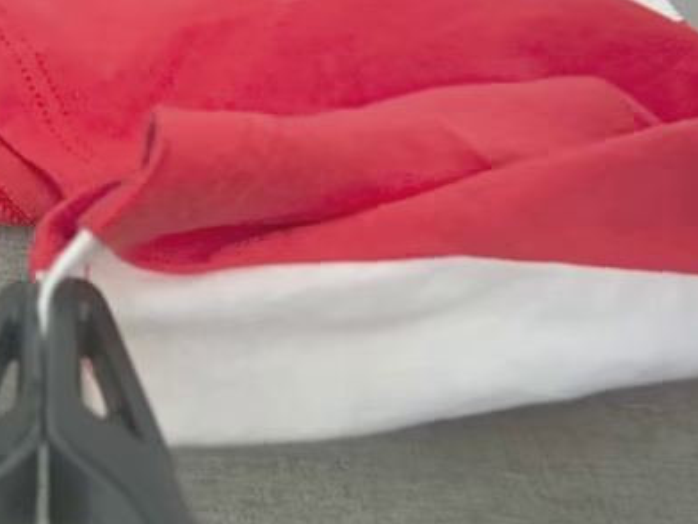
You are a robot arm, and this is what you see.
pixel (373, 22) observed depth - 24.0 centimetres.
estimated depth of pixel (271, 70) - 22.4 centimetres.
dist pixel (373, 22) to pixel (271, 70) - 3.2 centimetres.
